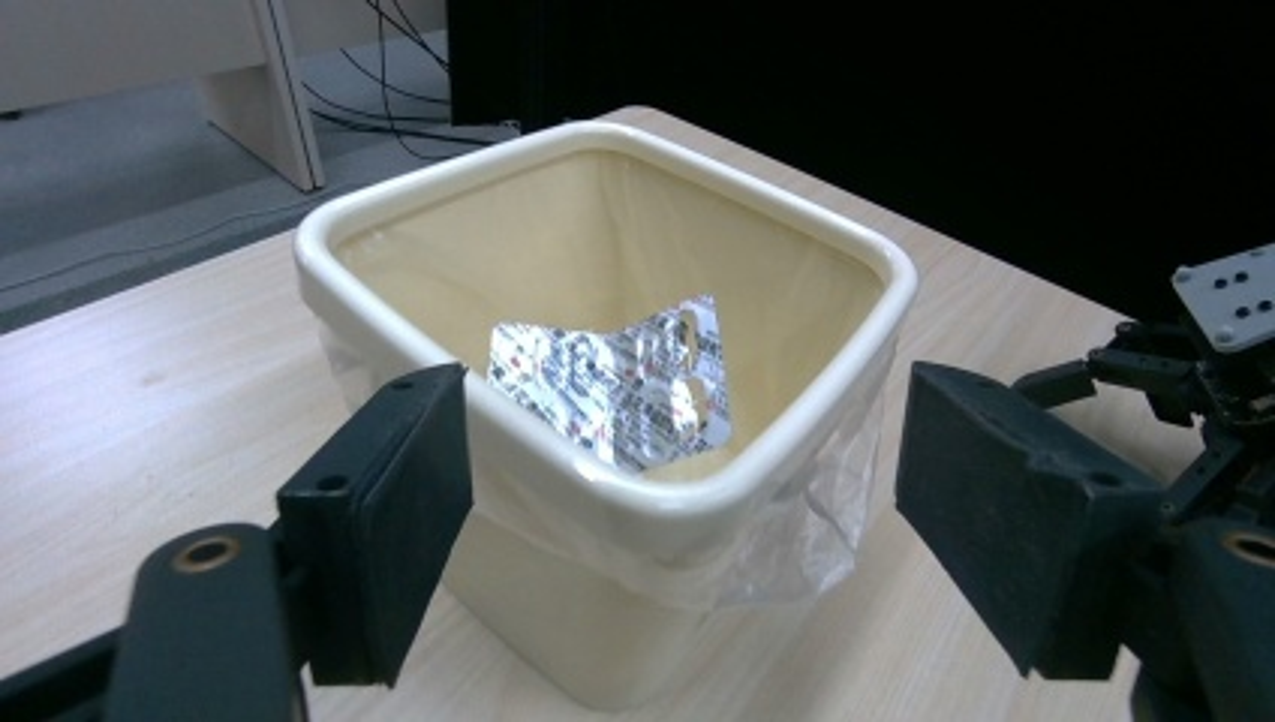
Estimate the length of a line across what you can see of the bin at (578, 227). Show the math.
True span ≈ 19.0 cm
Edges: (526, 136), (771, 602)
Span in the image = sqrt((771 - 526)^2 + (602 - 136)^2) = 526 px
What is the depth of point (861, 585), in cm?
29.5
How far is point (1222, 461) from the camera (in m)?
0.285
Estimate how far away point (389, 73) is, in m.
2.174
